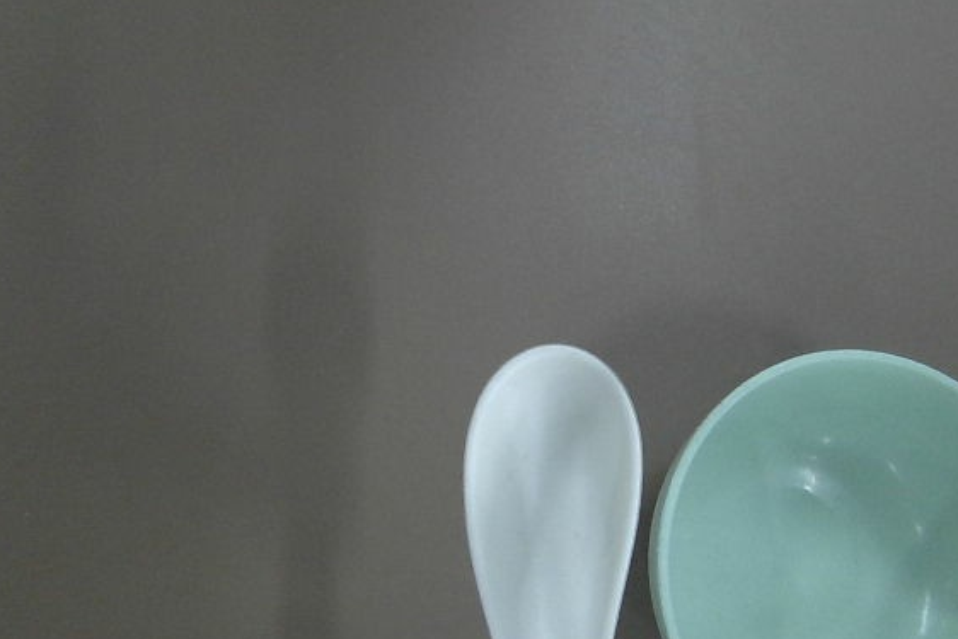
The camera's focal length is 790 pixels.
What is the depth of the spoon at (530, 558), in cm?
17.2
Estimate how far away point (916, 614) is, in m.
0.275
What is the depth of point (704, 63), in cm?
32.6
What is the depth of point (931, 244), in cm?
32.4
